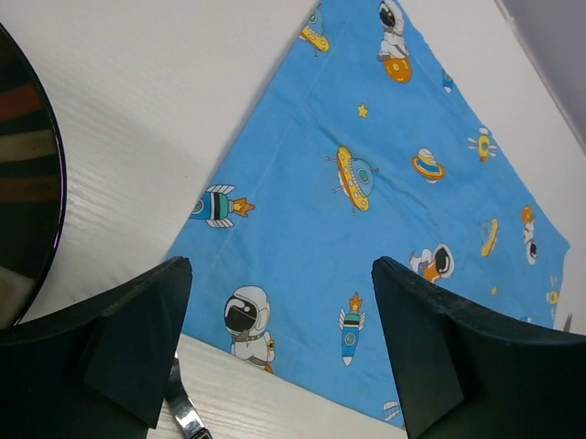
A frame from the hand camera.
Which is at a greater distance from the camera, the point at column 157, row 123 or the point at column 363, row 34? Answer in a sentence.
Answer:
Of the pair the point at column 157, row 123 and the point at column 363, row 34, the one farther out is the point at column 363, row 34.
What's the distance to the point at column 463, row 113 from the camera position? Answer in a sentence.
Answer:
The z-distance from the camera to the point at column 463, row 113 is 414 millimetres.
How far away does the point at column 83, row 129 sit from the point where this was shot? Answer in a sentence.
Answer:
The depth of the point at column 83, row 129 is 186 millimetres.
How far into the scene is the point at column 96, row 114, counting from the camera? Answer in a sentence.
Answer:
In this image, the depth of the point at column 96, row 114 is roughly 190 millimetres.
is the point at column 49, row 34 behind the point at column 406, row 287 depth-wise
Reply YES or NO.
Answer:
YES.
